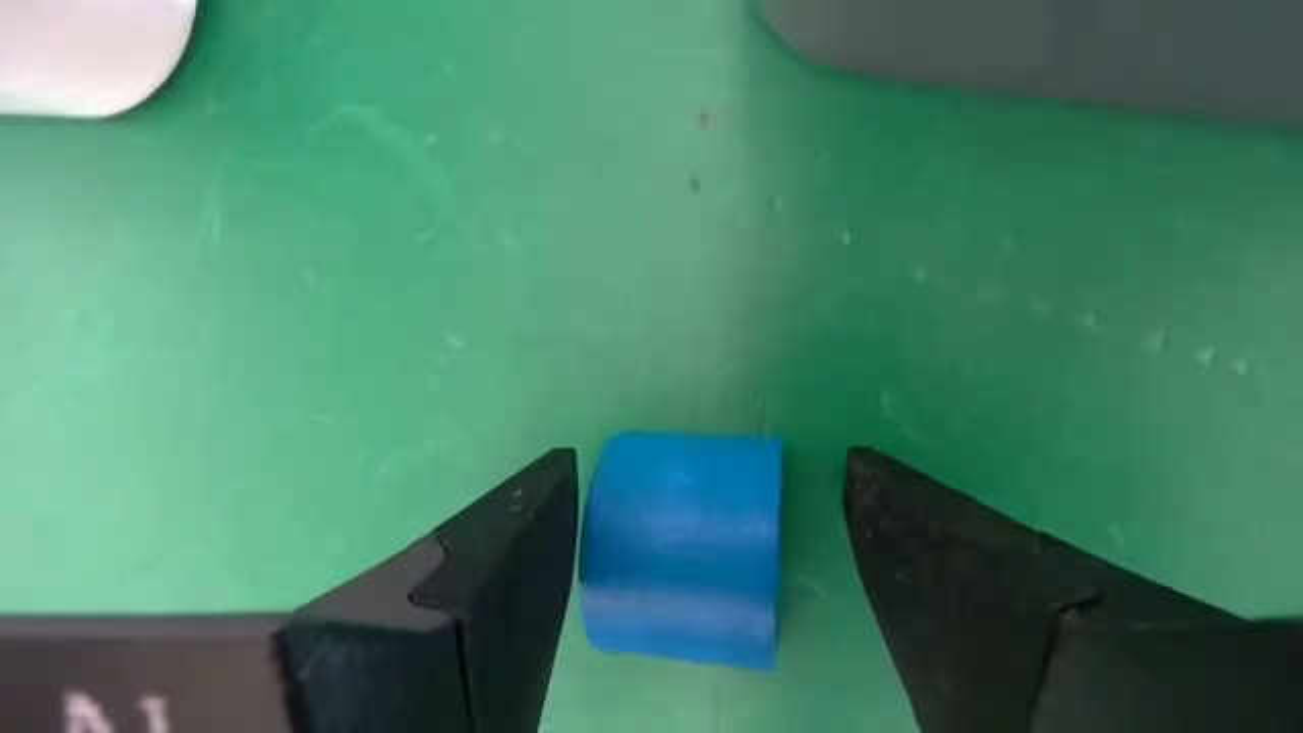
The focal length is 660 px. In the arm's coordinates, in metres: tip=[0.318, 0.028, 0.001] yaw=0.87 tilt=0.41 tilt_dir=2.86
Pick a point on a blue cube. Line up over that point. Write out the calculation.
Blue cube: at (683, 548)
Going straight down, the gripper lands at: (717, 488)
Error right in the picture ≈ -0.003 m
Error up in the picture ≈ -0.005 m
Picture right, in the arm's axes = (cos(yaw), sin(yaw)) = (cos(0.87), sin(0.87)) = (0.645, 0.764)
Picture up, in the arm's axes = (-sin(yaw), cos(yaw)) = (-0.764, 0.645)
Move = error right × picture right + error up × picture up = -0.003 × (0.645, 0.764) + (-0.005) × (-0.764, 0.645) = (0.002, -0.006) m
New position = tip + move = (0.318, 0.028) + (0.002, -0.006) = (0.320, 0.022) m
Distance to move = √(0.002² + (-0.006)²) = 0.006 m
Lined up before the move (within 0.02 m)? 0.006 < 0.02, so yes
